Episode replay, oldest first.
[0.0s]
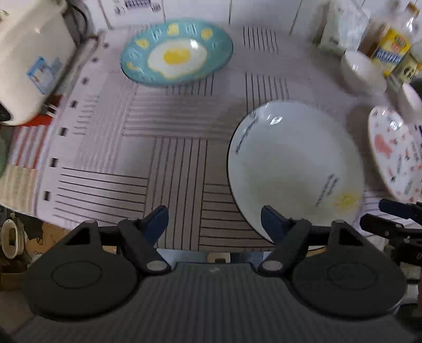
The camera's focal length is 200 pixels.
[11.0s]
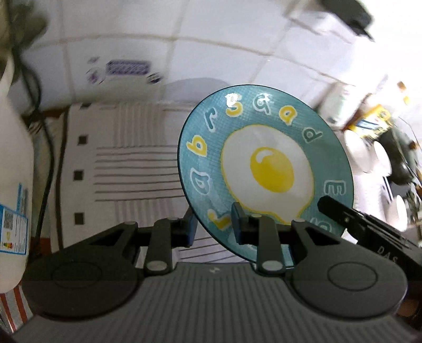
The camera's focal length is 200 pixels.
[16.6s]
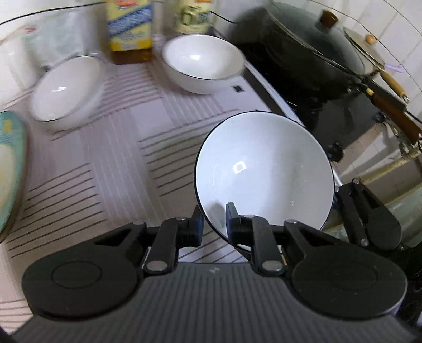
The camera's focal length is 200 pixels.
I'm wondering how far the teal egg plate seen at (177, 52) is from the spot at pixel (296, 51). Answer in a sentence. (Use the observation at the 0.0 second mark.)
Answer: From the spot at pixel (296, 51) to the teal egg plate seen at (177, 52) it is 25.9 cm.
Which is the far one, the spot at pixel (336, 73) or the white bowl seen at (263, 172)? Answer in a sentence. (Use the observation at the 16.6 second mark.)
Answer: Checking the spot at pixel (336, 73) against the white bowl seen at (263, 172), the farther from the camera turns out to be the spot at pixel (336, 73).
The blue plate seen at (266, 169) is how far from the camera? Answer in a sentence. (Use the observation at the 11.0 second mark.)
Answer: The blue plate seen at (266, 169) is at a depth of 19.8 cm.
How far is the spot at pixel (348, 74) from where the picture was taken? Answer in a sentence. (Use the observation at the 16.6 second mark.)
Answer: Along the camera's viewing axis, the spot at pixel (348, 74) is 26.3 cm out.
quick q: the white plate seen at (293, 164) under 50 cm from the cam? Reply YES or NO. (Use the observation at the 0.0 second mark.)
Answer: YES
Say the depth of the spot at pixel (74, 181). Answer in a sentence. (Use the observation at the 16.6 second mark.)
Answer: From the lens, the spot at pixel (74, 181) is about 20.3 cm away.
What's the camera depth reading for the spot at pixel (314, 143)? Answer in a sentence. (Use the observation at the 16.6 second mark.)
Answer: The photo places the spot at pixel (314, 143) at a depth of 15.5 cm.
